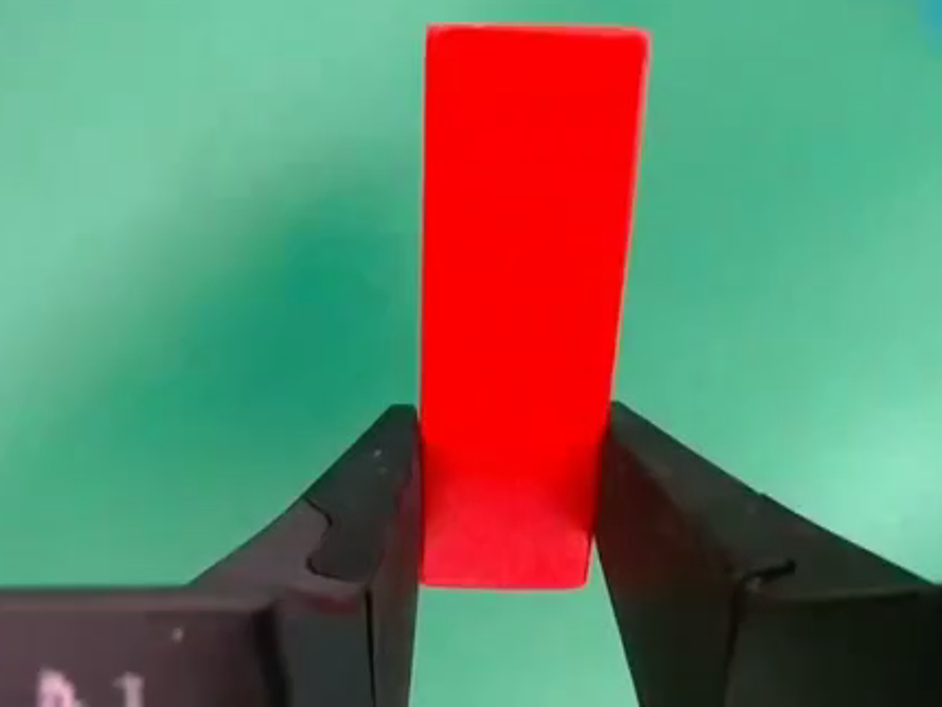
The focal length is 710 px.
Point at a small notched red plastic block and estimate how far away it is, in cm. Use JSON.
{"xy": [536, 88], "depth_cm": 7.9}
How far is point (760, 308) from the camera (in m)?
0.195
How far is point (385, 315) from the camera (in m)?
0.161
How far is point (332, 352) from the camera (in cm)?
15.8
